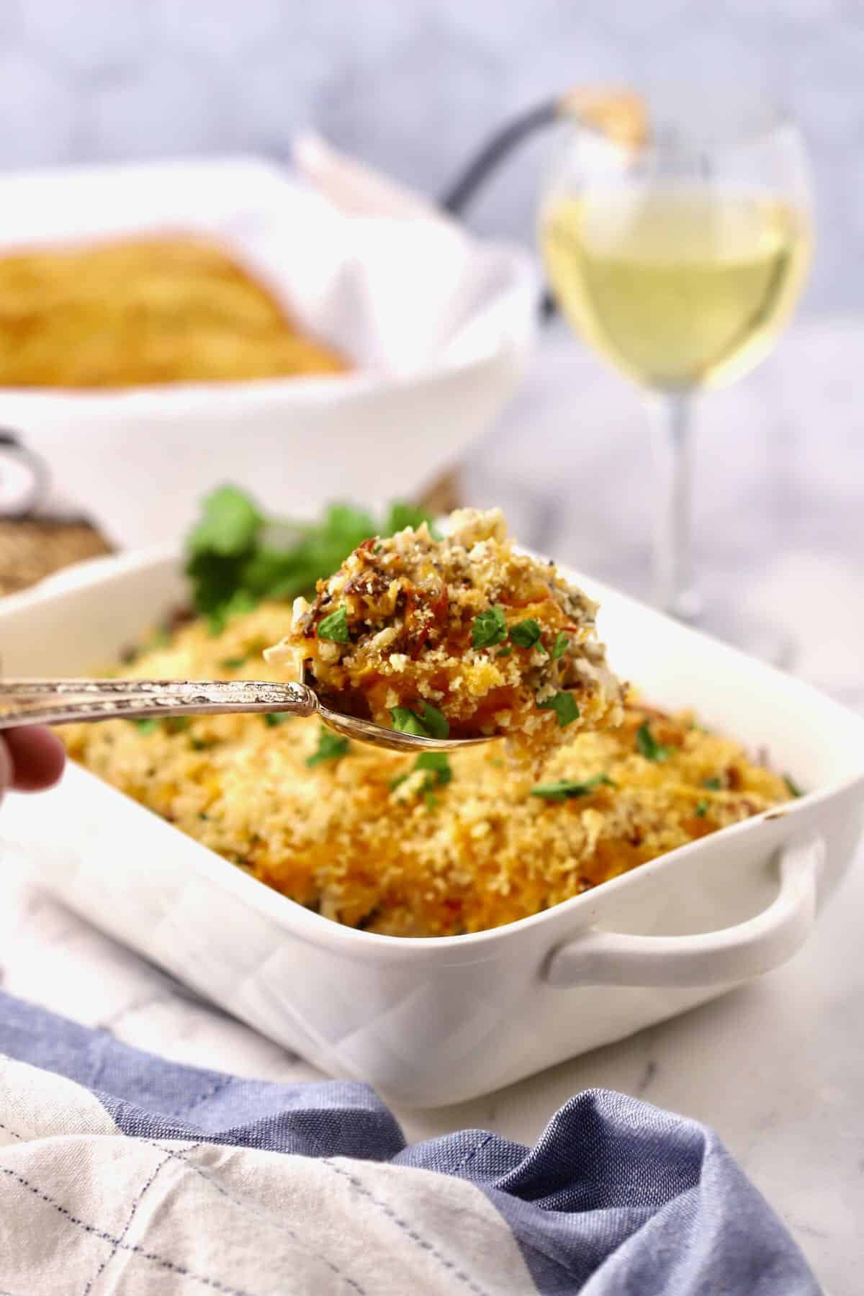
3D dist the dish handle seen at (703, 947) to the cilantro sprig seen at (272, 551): 251 millimetres
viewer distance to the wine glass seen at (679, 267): 757 millimetres
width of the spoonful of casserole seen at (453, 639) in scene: 53 millimetres
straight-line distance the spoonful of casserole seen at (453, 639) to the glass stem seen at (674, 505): 292 millimetres
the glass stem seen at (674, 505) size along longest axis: 79 millimetres
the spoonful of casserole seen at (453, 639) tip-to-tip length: 75 millimetres
